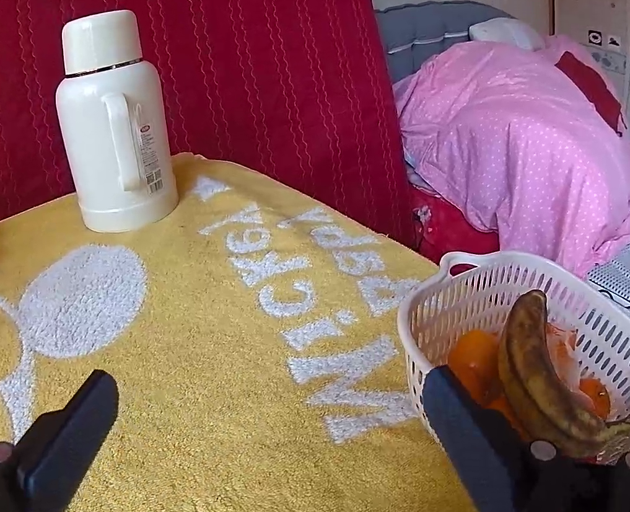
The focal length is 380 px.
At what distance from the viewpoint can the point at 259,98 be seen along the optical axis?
0.87m

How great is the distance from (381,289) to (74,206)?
1.294 ft

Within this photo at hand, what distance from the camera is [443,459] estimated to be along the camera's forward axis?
0.614 feet

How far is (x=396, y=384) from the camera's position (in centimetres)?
23.5

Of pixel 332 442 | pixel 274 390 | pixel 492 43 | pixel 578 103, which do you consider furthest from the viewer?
pixel 492 43

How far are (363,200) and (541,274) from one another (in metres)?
0.88

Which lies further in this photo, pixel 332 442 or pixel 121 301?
pixel 121 301

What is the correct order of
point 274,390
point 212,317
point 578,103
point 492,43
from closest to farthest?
point 274,390, point 212,317, point 578,103, point 492,43

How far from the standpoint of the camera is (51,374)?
0.719 feet

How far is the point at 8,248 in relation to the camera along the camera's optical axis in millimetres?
346

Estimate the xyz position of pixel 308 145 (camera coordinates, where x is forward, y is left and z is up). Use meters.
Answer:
(0.968, 0.014, 0.287)

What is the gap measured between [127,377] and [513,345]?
9.43 inches

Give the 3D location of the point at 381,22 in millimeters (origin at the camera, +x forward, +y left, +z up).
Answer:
(1246, -279, 887)

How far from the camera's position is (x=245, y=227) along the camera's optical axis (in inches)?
15.31

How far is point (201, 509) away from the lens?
6.30 inches

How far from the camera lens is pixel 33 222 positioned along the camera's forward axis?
38.6cm

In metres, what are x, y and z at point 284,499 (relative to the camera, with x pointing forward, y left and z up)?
(0.170, 0.013, -0.127)

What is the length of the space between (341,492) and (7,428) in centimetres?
22.2

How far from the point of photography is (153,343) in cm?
25.5

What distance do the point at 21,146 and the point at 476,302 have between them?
0.82 metres

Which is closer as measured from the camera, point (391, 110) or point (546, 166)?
point (546, 166)

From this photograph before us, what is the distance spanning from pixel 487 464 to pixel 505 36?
2.06 metres

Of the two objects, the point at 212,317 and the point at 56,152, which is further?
the point at 56,152
